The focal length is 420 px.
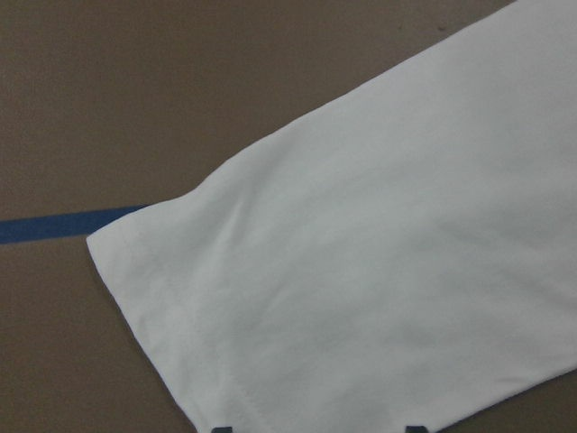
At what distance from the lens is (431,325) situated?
6.66 inches

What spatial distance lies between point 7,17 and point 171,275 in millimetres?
153

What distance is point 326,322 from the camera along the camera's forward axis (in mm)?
167

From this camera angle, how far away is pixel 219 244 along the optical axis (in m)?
0.174

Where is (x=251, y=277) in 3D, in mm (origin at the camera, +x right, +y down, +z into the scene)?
(-15, 24, 171)

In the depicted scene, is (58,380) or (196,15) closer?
(58,380)

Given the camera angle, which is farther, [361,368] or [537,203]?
[537,203]

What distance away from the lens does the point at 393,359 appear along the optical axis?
0.541ft

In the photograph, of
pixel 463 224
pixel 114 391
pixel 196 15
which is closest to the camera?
pixel 114 391

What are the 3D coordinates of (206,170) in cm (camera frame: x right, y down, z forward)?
(-3.6, -2.2, 18.5)

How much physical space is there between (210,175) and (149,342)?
0.072 metres

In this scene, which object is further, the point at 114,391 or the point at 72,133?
the point at 72,133

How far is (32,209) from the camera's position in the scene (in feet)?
0.577

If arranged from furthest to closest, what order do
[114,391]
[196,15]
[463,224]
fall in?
[196,15]
[463,224]
[114,391]

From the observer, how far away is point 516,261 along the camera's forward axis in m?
0.178

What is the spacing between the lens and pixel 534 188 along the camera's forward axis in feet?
0.617

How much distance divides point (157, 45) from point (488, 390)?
0.686 ft

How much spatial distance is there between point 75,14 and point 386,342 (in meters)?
0.209

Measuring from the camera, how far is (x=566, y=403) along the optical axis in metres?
0.165

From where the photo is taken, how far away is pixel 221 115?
0.192m

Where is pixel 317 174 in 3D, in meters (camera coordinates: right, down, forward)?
(0.013, -0.020, 0.185)

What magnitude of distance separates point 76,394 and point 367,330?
0.114 m

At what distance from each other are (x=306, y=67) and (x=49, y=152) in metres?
0.123
